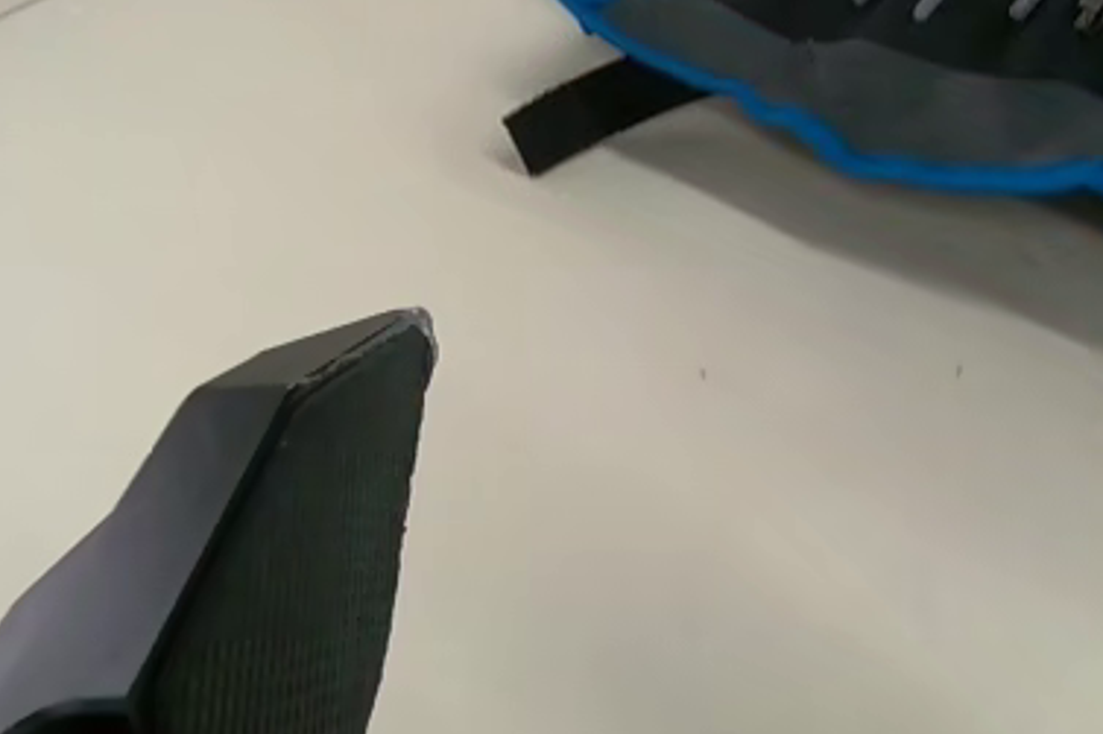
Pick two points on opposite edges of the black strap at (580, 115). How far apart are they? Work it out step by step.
Actual size ≈ 3.6 cm
Endpoints: (515, 147), (665, 74)
Size in the image = √((665 − 515)² + (147 − 74)²) = 167 px
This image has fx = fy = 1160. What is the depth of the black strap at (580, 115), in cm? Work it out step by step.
Depth = focal length × actual size / size in the image = 1160 × 3.6 / 167 = 25.0 cm
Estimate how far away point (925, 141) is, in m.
0.22
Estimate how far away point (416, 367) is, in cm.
9.9
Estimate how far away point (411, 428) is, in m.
0.10
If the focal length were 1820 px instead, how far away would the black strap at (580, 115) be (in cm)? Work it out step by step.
Depth = focal length × actual size / size in the image = 1820 × 3.6 / 167 = 39.2 cm
